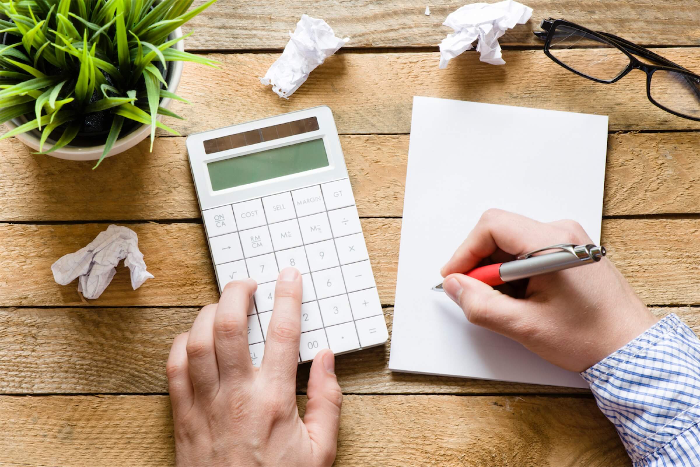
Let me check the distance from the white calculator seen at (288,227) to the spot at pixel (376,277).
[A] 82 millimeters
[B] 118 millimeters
A

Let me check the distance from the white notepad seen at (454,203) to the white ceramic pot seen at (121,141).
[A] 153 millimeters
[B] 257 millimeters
B

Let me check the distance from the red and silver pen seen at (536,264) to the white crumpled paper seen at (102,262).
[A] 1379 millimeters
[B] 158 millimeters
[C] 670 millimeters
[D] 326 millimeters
D

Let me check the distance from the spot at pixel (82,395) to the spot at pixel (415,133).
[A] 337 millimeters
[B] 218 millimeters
A

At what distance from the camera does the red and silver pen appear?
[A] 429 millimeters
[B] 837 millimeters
A

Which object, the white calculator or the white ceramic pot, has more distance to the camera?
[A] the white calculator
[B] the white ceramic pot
A

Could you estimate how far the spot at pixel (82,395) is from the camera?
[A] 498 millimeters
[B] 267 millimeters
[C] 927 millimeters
A

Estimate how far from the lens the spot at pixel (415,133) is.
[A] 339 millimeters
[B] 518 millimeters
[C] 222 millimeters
B

